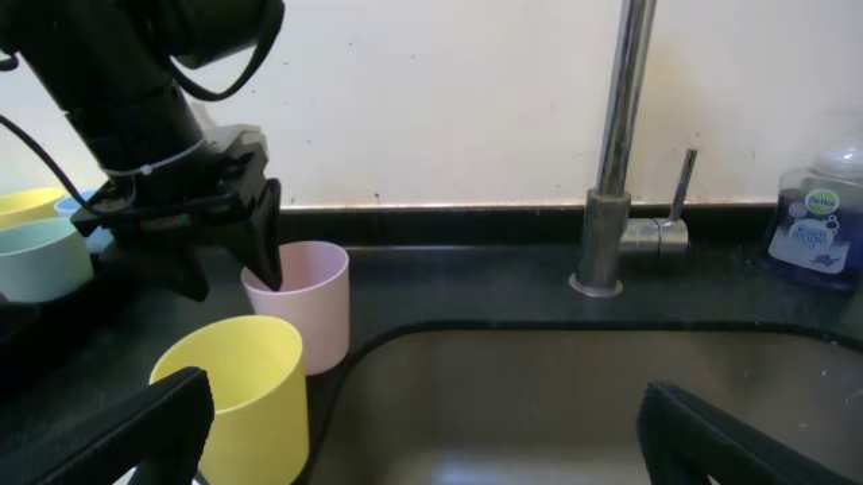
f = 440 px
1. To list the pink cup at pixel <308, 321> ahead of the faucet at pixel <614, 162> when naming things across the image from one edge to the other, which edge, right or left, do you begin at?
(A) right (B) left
B
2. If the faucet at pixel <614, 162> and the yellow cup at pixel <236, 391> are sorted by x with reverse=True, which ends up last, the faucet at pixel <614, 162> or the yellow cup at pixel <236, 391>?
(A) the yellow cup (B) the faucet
A
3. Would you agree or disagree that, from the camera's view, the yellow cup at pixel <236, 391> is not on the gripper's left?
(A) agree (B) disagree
B
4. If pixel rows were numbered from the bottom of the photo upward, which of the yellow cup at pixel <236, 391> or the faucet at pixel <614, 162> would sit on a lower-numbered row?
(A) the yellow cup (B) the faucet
A
